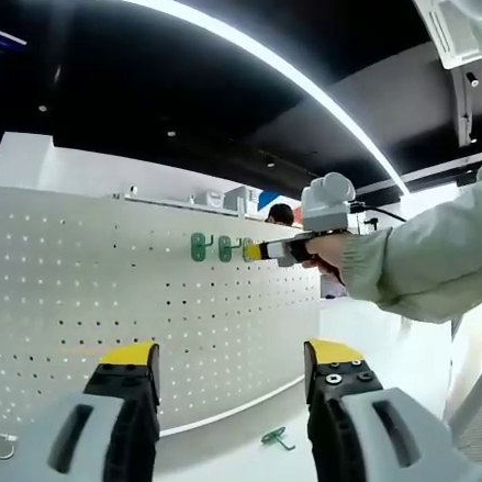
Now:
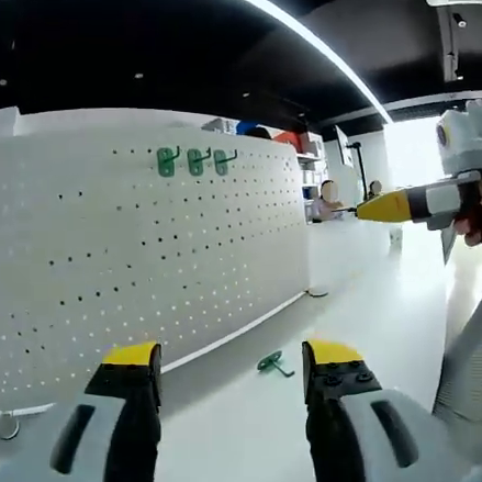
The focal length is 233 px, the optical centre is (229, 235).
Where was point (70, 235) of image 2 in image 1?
[83, 281]
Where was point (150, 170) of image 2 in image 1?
[169, 236]
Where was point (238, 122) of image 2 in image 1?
[261, 191]
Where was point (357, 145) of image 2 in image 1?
[374, 221]
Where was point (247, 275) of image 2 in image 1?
[251, 346]
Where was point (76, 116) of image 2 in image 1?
[105, 160]
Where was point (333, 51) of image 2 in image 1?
[355, 122]
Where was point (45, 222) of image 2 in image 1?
[61, 262]
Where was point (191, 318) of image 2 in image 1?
[189, 381]
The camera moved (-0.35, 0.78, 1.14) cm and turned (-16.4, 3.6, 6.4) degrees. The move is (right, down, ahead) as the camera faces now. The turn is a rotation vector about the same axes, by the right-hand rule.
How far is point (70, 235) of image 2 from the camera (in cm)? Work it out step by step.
In image 1: (83, 281)
Lens distortion: too large to triangulate
Depth by eye ≈ 23.5 cm
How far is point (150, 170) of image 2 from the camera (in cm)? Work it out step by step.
In image 1: (169, 236)
Lens distortion: too large to triangulate
Depth by eye ≈ 30.2 cm
